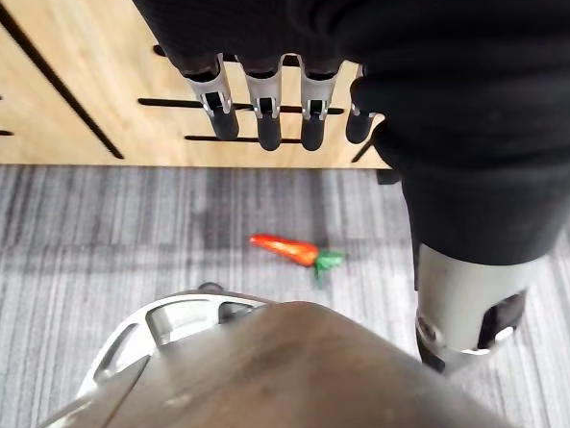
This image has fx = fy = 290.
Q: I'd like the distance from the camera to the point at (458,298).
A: 8.2 centimeters
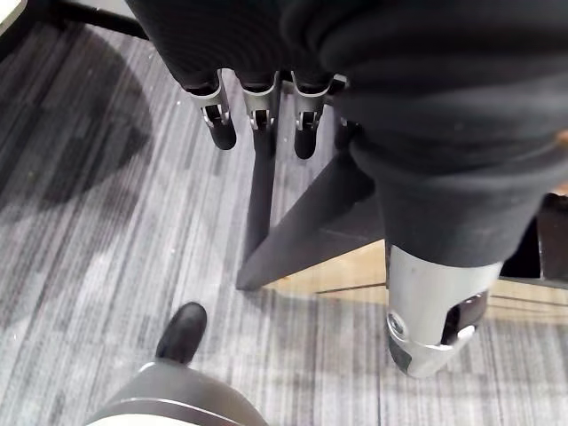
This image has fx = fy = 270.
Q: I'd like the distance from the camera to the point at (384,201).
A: 7.8 centimeters
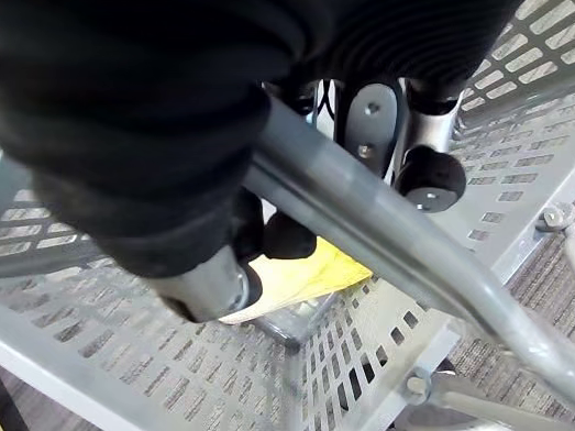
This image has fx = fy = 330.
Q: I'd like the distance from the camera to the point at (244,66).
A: 5.1 centimeters
